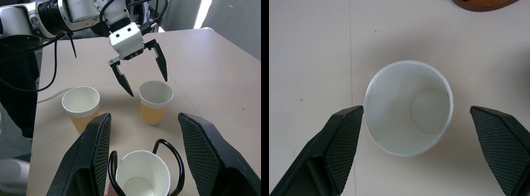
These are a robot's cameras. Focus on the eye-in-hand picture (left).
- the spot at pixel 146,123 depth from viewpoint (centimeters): 39.0
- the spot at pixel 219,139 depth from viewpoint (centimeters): 6.9
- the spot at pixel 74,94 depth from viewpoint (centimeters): 32.9
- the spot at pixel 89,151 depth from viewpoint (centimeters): 6.6
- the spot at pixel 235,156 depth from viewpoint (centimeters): 6.2
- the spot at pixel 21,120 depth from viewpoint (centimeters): 91.8
